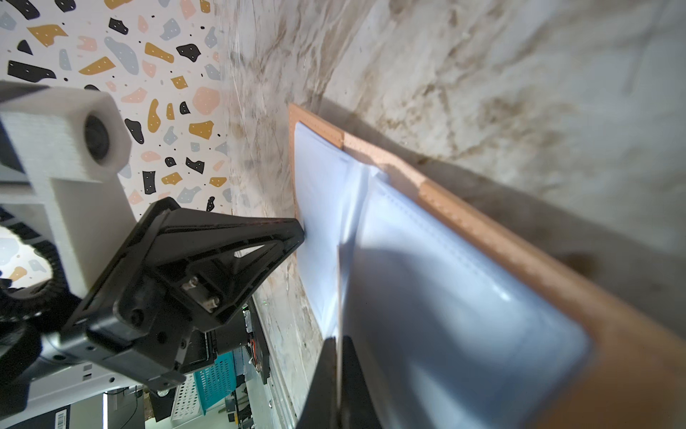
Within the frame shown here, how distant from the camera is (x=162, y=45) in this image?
1.653 feet

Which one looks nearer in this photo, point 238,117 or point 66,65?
point 238,117

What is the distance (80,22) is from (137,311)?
631 millimetres

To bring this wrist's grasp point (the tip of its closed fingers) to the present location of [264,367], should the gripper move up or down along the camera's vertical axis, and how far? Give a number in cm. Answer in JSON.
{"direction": "down", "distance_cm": 17.1}

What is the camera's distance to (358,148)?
97 mm

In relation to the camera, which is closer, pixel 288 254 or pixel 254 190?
pixel 288 254

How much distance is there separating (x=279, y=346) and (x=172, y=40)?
0.607 m

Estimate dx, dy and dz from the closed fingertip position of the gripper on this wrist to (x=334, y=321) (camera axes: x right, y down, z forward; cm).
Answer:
(-0.2, 0.6, 3.8)

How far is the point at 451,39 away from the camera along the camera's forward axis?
6.3 centimetres

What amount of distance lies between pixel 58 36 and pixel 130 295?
2.064 feet

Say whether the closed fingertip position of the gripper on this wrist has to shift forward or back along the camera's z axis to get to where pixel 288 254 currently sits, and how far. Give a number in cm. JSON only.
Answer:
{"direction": "forward", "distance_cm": 6.2}

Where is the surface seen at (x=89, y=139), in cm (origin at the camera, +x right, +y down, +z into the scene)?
(-10.3, -2.8, 9.9)

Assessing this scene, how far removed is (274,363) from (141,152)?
527 mm

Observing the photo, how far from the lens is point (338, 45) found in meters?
0.109

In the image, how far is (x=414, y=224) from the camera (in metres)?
0.073

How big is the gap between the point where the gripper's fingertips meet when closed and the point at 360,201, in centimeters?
5.6

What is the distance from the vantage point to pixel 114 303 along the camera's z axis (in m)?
0.104

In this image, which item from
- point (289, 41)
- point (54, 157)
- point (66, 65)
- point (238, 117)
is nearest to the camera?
point (54, 157)

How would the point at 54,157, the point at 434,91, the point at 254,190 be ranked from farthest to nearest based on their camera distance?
the point at 254,190, the point at 54,157, the point at 434,91

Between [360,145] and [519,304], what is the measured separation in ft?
0.227

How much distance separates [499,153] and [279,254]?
0.426 feet

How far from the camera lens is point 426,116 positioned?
0.072 m

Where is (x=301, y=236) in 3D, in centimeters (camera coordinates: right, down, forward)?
(-2.4, 1.4, 15.3)

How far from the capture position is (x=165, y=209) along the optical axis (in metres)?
0.173

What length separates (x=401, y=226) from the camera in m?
0.078

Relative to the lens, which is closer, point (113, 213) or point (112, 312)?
point (112, 312)

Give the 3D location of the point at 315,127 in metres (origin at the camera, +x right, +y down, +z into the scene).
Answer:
(-0.012, -0.041, 0.125)
